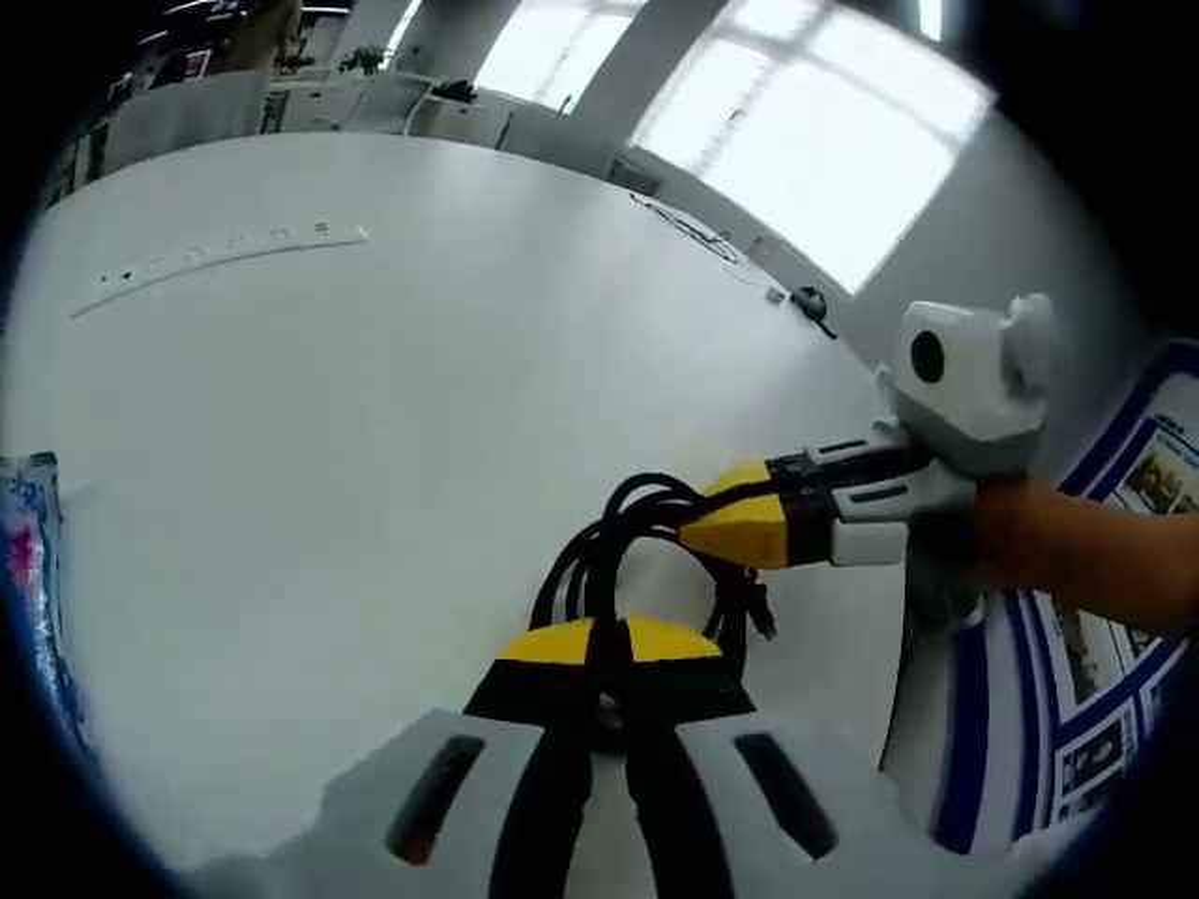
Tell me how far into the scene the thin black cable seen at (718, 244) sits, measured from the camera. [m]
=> 1.262
